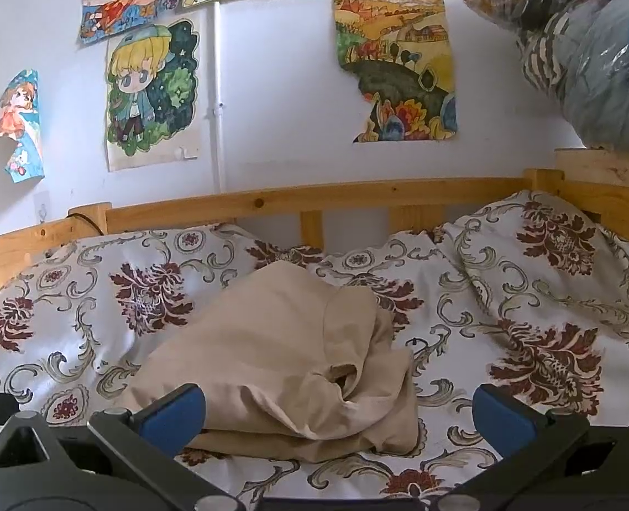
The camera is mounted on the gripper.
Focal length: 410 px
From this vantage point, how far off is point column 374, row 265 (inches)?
Estimated at 28.9 in.
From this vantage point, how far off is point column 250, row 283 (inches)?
Estimated at 21.2 in.
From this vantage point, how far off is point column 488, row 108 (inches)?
Estimated at 33.0 in.
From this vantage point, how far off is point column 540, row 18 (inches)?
Estimated at 22.3 in.
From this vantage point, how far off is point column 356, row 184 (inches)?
Estimated at 32.9 in.
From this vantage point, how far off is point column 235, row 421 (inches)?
Estimated at 12.6 in.
